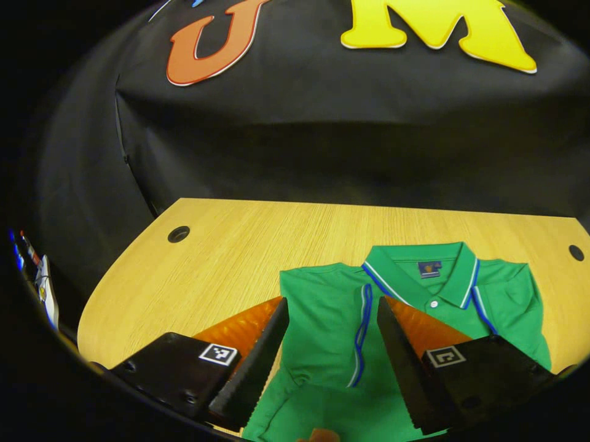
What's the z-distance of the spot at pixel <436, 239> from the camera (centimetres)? 26.9 centimetres.
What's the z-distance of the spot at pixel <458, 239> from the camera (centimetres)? 25.7 centimetres.
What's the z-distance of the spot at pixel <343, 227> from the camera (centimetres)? 33.3 centimetres.
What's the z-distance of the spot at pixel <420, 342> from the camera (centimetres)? 6.3 centimetres.
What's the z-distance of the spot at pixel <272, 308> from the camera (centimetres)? 12.8 centimetres.
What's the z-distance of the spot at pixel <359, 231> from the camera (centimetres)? 32.0 centimetres.
